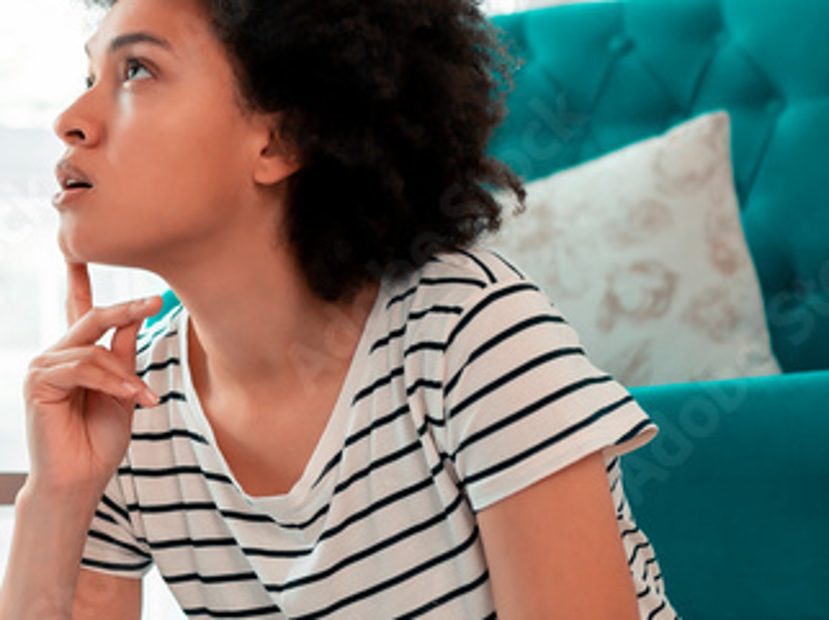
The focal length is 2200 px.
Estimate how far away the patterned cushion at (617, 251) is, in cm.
234.8
